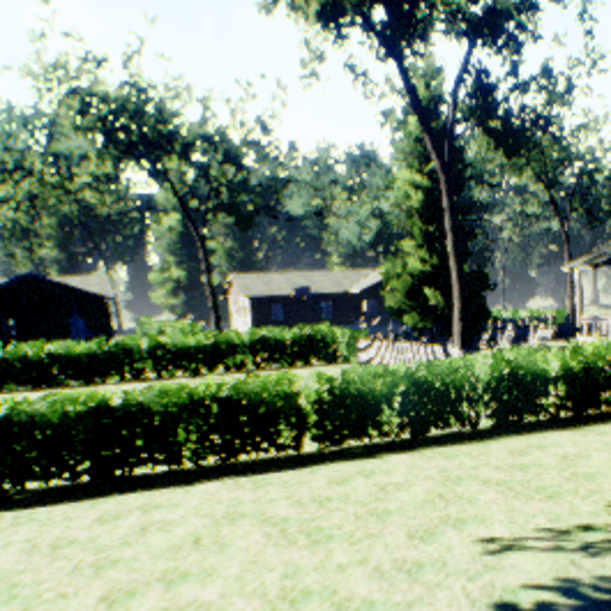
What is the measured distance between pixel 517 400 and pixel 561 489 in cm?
674

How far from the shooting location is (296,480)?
14478mm

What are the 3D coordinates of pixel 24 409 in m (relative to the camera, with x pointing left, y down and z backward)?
(5.17, 2.11, -15.49)

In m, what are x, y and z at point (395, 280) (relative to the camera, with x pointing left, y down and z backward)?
(-5.31, -1.39, -43.90)

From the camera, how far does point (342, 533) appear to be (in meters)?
10.7

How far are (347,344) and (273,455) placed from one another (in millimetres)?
27214

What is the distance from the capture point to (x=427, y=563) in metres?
8.95

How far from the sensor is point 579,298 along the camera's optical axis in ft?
119

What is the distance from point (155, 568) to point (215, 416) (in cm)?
622

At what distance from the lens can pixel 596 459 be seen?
13.7m

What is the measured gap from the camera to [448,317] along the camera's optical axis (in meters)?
43.8

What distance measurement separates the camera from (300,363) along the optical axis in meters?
43.8

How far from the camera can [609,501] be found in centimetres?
1076

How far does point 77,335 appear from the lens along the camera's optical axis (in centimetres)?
6922

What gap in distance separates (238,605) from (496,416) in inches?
445

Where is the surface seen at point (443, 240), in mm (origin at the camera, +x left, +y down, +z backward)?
(-7982, -3619, -43224)

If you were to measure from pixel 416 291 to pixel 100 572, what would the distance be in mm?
36553

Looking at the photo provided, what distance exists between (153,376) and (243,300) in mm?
37072
